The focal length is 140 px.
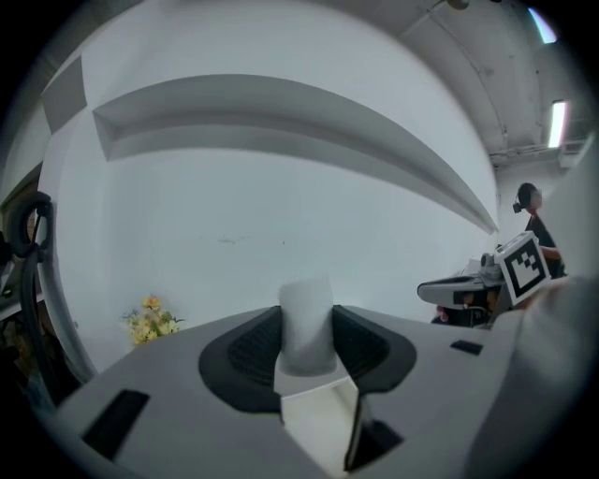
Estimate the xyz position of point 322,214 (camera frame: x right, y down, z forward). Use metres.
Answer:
(0.073, -0.083, 0.470)

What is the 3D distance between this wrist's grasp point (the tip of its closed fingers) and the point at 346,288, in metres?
0.464

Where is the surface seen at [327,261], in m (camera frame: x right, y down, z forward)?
(0.092, 0.079, 0.487)

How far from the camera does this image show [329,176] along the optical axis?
0.468 m

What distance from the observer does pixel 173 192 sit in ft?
1.101

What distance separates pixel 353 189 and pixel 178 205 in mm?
595

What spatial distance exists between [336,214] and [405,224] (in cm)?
39.7

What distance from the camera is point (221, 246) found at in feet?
1.283

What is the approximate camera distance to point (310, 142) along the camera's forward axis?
43.9 centimetres

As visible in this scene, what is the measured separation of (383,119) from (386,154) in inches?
8.74

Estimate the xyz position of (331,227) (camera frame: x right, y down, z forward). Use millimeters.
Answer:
(107, -39, 482)

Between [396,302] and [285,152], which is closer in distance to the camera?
[285,152]

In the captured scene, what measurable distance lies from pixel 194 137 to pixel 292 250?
1.635 feet

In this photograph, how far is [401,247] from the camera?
0.591 meters

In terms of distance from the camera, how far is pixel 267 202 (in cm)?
41.9

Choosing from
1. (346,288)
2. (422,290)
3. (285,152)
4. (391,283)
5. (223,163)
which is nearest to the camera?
(422,290)

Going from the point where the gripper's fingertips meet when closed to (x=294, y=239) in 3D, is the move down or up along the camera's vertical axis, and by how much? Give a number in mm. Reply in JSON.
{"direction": "up", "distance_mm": 53}

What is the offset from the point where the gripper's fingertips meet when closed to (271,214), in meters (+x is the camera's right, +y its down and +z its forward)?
(-0.097, -0.129, 0.316)

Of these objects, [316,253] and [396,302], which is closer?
[316,253]

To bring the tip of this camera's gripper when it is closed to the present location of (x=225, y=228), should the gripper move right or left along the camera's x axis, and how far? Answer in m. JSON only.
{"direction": "left", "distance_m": 0.234}

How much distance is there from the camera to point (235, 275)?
1.337 feet

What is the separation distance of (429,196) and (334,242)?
712 mm

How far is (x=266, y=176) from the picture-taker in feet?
1.350

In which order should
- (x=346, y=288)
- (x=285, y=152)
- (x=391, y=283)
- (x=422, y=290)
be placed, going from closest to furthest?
1. (x=422, y=290)
2. (x=285, y=152)
3. (x=346, y=288)
4. (x=391, y=283)

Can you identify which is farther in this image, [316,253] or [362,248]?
[362,248]

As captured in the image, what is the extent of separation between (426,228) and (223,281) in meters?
1.009

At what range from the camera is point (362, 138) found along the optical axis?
0.481 metres
